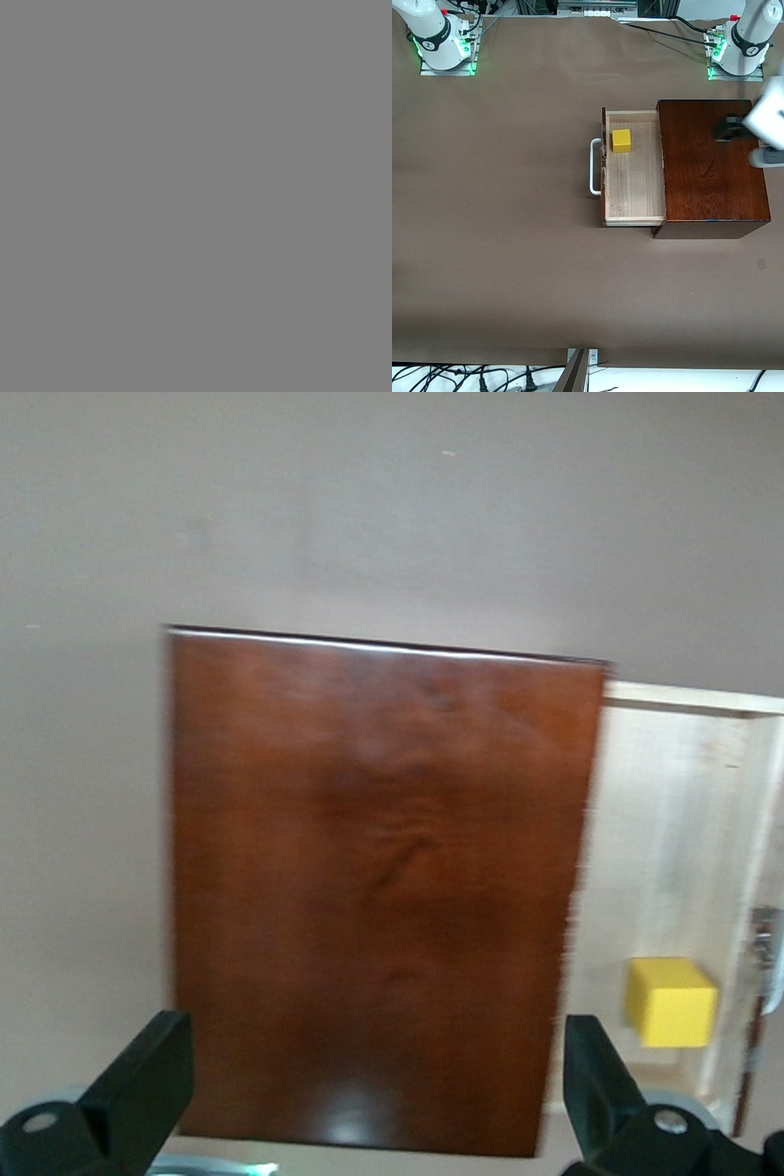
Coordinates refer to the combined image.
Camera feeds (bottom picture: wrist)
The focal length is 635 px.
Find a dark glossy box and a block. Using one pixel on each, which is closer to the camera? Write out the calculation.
Dark glossy box: at (381, 882), depth: about 39.2 cm
Block: at (668, 1000), depth: about 46.4 cm
Compare the depths: 39.2 < 46.4
Answer: dark glossy box
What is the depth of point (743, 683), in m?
0.57
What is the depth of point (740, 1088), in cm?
45.8
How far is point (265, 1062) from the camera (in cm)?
42.1
